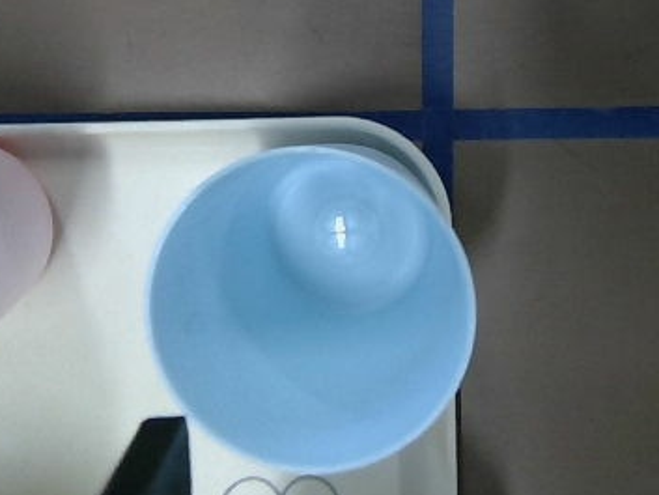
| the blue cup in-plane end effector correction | left: 3.4 cm / up: 0.2 cm |
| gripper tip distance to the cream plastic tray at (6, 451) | 15.3 cm |
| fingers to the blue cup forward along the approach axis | 6.4 cm |
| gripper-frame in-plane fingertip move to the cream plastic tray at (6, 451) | left: 12.3 cm / down: 4.5 cm |
